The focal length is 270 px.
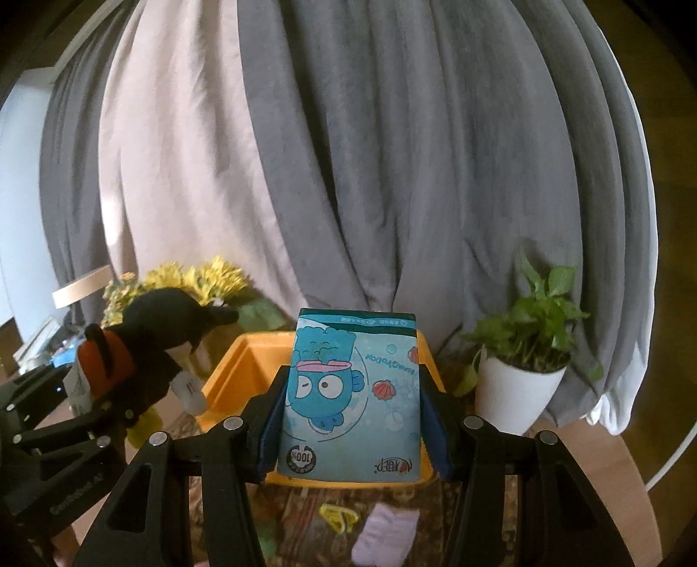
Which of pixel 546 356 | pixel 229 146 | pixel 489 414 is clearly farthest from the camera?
pixel 229 146

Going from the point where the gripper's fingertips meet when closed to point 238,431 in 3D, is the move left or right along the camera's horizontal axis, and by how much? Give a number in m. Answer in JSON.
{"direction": "left", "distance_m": 0.035}

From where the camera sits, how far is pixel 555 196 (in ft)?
0.91

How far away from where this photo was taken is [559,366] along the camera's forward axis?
27.6cm

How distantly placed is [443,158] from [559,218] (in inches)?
7.51

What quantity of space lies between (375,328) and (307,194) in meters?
0.34

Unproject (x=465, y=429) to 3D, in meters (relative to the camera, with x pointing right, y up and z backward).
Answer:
(0.034, -0.040, -0.070)

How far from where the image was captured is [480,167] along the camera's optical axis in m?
0.37

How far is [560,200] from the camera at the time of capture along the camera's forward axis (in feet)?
0.90

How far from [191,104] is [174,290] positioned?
0.44m

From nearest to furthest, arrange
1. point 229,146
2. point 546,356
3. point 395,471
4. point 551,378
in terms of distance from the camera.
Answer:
point 395,471
point 551,378
point 546,356
point 229,146

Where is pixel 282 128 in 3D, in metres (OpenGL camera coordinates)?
(-0.109, 0.267, -0.346)

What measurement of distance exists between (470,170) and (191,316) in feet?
1.46

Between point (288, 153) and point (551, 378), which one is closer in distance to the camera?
point (551, 378)

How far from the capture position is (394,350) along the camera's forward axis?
0.10 meters

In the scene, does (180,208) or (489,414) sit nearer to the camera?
(489,414)

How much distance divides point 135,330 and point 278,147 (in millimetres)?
369

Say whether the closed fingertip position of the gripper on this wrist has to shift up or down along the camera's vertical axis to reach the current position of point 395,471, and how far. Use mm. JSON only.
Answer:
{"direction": "down", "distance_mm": 22}

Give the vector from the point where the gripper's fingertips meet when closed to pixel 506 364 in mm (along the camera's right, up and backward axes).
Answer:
(196, -46, -168)

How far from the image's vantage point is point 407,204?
40.8 centimetres

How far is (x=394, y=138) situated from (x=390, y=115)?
1.65 inches

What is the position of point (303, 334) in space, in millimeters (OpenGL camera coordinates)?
(-20, -14, -109)

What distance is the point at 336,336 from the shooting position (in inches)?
4.26

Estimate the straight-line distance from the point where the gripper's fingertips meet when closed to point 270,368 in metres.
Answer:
0.34

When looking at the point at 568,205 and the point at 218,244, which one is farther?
the point at 218,244

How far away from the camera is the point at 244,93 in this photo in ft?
1.28

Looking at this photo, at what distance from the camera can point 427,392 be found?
92 millimetres
